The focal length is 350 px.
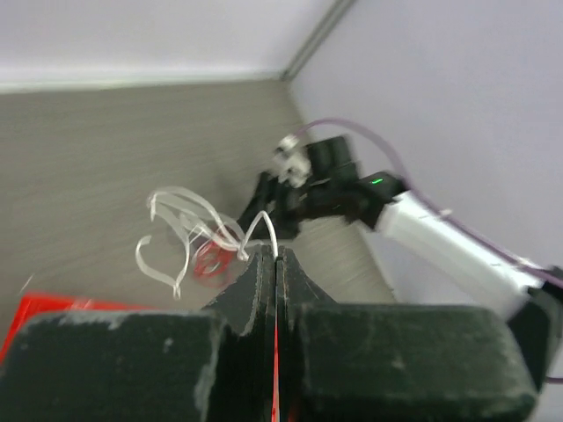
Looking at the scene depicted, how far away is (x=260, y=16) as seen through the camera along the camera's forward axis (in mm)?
730

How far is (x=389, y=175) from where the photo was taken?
0.483 meters

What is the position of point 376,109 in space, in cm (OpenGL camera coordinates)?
(22.2, 24.3, -80.7)

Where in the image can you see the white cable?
(189, 230)

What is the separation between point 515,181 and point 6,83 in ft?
2.993

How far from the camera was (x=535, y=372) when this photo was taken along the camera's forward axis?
33.8cm

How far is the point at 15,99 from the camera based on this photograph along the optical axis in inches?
22.68

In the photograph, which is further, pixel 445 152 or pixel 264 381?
pixel 445 152

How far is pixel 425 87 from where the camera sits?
2.330ft

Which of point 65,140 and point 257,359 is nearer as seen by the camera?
point 257,359

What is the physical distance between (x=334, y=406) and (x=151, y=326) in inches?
0.73

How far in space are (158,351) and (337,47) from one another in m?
0.927

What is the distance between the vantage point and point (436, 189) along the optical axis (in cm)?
74.7

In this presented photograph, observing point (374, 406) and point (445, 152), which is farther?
point (445, 152)

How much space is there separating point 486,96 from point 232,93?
0.543 metres

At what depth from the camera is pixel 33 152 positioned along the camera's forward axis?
22.03 inches

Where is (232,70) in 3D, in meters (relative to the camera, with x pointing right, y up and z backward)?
(-0.123, 0.350, -0.848)

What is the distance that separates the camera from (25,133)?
56.4cm
